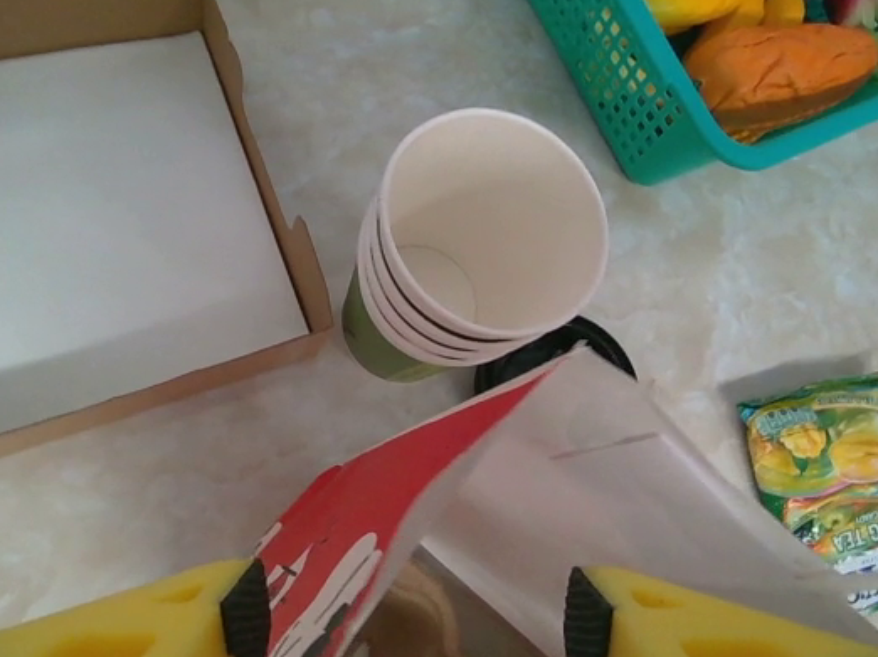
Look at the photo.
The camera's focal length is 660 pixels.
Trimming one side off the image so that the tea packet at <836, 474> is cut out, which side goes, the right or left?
right
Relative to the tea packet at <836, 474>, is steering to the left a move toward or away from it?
away from
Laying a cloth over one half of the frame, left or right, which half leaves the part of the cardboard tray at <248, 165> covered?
left
